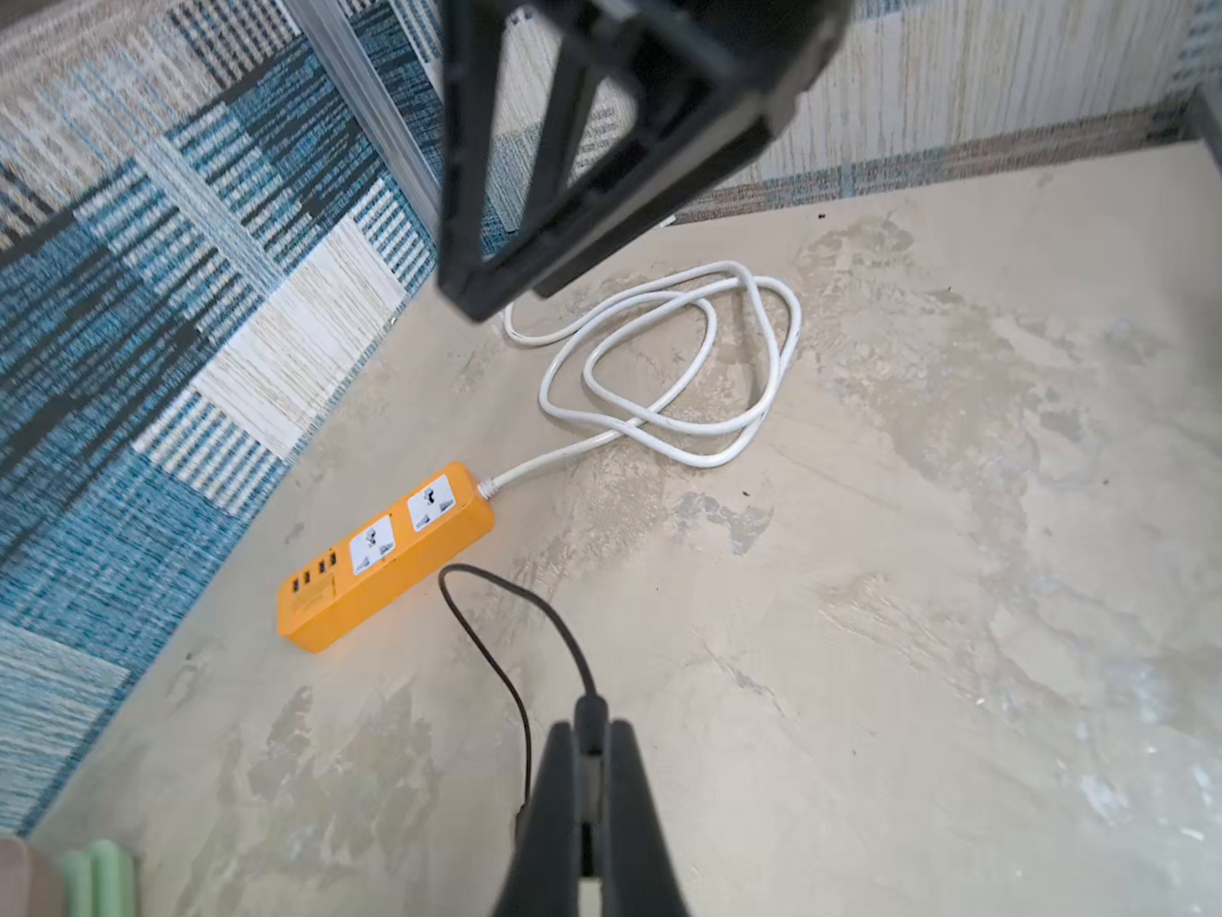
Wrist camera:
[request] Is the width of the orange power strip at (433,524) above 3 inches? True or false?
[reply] False.
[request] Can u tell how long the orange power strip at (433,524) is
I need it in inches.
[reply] 6.3 inches.
